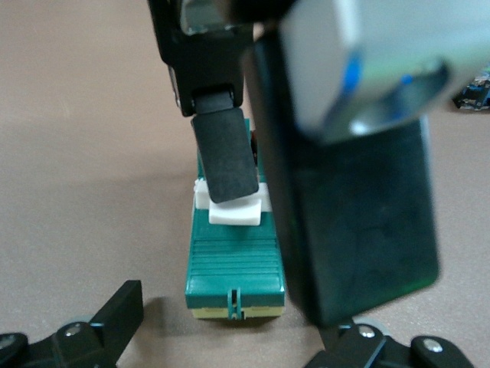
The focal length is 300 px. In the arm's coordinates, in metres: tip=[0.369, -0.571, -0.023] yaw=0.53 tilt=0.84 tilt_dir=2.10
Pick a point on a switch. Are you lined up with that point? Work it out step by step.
Switch: pixel (234, 268)
Going straight down, the gripper lands at: (228, 299)
Offset right in the picture: about 0.006 m
Offset up in the picture: about -0.004 m
Picture right, in the arm's axes = (cos(yaw), sin(yaw)) = (cos(0.53), sin(0.53)) = (0.863, 0.506)
Picture up, in the arm's axes = (-sin(yaw), cos(yaw)) = (-0.506, 0.863)
Move = offset right * picture right + offset up * picture up = 0.006 * (0.863, 0.506) + (-0.004) * (-0.506, 0.863) = (0.007, 0.000) m
Target = tip + move = (0.369, -0.571) + (0.007, 0.000) = (0.376, -0.571) m
Distance to move = sqrt(0.007^2 + 0.000^2) = 0.007 m
Lined up (within 0.02 m)? 0.007 < 0.02, so yes
